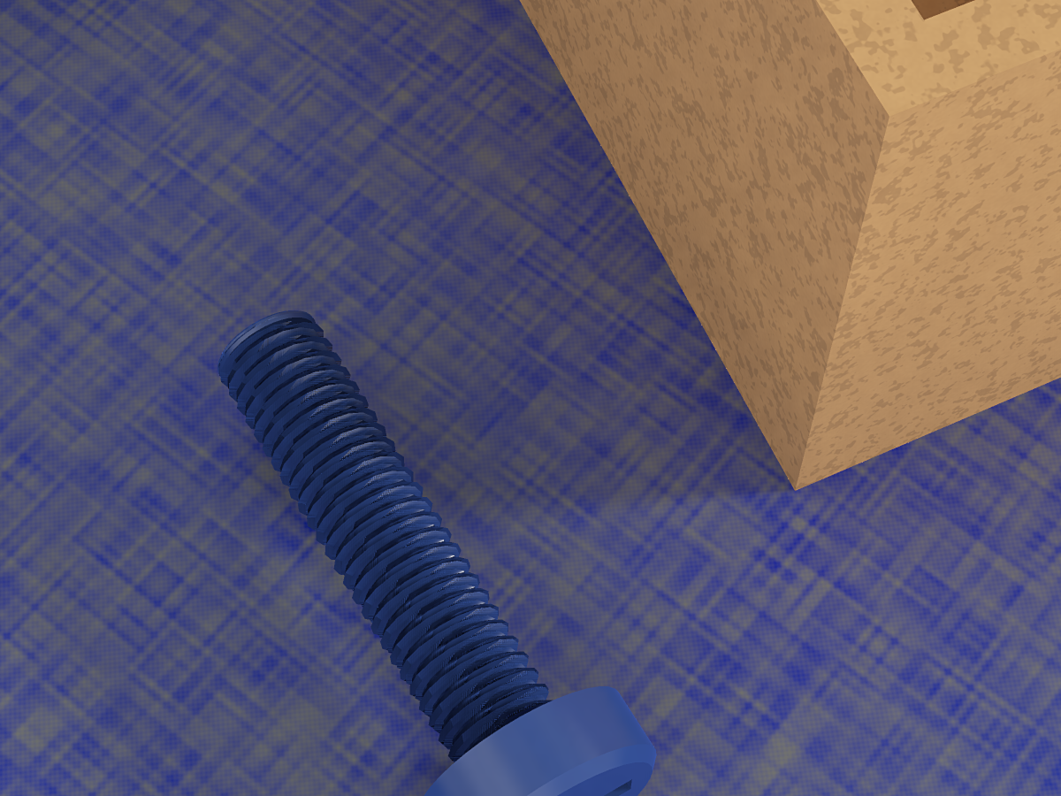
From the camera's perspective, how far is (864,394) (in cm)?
40.5

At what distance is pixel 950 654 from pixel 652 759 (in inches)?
2.53

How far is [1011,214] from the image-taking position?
36.8cm

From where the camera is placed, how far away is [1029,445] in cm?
43.4

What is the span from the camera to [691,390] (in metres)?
0.438

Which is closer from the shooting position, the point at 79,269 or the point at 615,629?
the point at 615,629

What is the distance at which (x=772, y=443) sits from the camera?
1.415ft

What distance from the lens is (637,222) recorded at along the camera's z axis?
45.4cm

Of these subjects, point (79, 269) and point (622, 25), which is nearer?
point (622, 25)

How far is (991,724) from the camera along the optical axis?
41.0 centimetres

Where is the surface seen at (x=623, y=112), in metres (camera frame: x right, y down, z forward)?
(0.017, -0.052, 0.439)

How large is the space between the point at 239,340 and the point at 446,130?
75 millimetres

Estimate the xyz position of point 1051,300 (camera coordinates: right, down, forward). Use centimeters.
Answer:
(8.8, -1.6, 40.6)

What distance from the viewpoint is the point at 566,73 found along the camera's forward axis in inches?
18.34

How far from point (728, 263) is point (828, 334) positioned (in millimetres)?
39

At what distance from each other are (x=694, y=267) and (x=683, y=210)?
12 mm

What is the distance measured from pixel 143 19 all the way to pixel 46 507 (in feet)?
0.347

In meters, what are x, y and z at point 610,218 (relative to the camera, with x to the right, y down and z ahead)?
(0.015, -0.034, 0.455)

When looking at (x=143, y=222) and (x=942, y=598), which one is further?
(x=143, y=222)

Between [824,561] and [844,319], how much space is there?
0.064 meters

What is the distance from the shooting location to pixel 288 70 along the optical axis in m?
0.469
